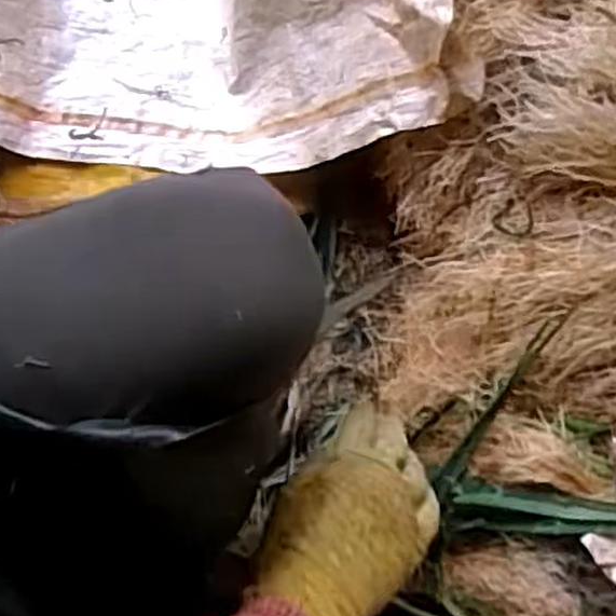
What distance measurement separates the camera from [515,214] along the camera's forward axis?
1.897 feet

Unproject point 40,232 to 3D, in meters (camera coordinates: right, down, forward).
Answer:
(-0.123, -0.035, 0.350)

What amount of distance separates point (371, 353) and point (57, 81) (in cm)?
40.4

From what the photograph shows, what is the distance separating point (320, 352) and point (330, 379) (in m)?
0.026

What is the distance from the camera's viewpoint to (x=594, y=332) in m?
0.547

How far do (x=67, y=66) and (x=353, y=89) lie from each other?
30.4cm

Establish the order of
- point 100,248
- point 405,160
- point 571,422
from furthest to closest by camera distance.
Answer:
point 405,160, point 571,422, point 100,248

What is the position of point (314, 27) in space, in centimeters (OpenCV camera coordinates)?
(0.5, -24.9, 67.5)

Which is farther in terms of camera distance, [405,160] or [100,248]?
[405,160]

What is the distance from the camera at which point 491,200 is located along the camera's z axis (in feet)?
2.015

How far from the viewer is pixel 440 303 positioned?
63.1 centimetres

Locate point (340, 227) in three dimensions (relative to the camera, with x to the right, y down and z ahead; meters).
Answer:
(0.029, -0.081, 0.757)

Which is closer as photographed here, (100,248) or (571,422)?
(100,248)

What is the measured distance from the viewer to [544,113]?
534 millimetres

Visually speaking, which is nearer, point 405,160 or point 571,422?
point 571,422

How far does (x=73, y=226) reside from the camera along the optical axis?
1.135 feet

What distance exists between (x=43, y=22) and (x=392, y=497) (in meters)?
0.572

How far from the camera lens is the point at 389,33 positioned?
2.018ft

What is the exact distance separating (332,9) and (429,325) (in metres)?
0.280

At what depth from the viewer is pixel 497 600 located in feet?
1.921

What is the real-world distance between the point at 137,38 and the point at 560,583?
0.604 m

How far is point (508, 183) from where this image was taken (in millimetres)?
601

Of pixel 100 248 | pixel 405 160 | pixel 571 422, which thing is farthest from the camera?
pixel 405 160
